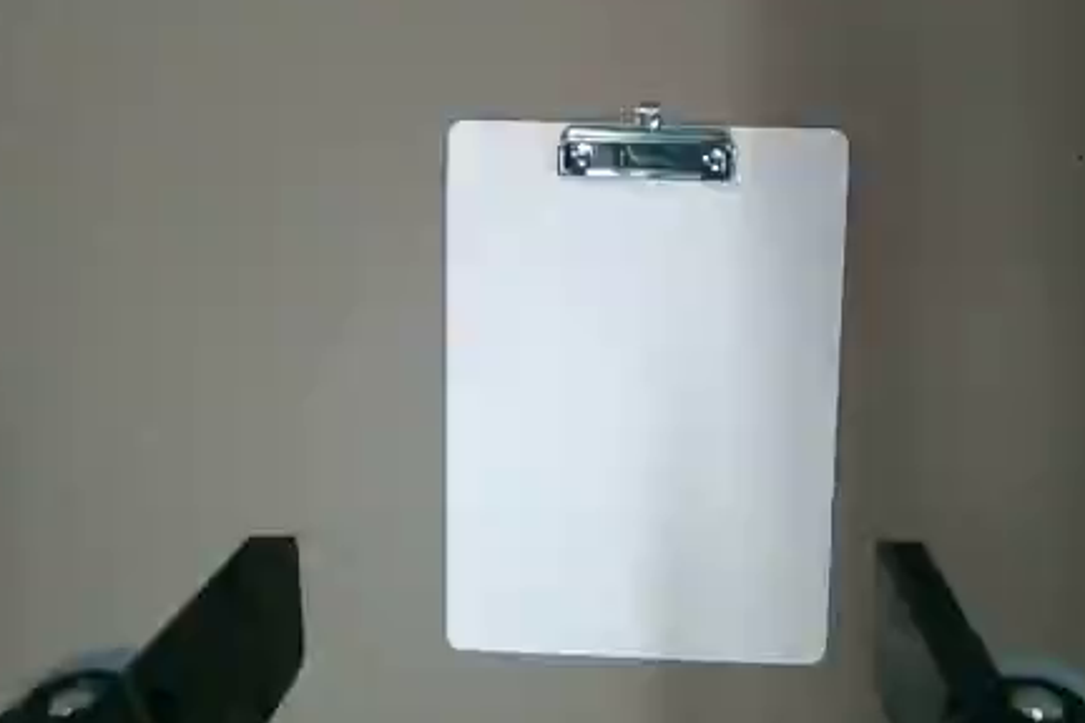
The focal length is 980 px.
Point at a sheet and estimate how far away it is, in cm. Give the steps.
Pixel: (649, 390)
Endpoints: (631, 660), (648, 123)
Apparent size = sqrt((648 - 631)^2 + (660 - 123)^2) = 537 px
Actual size ≈ 31.3 cm
Distance from the camera = focal length * actual size / apparent size = 980 * 31.3 / 537 = 57.1 cm
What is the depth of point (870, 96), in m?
0.539
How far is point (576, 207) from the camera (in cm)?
55.0
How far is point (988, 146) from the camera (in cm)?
53.9
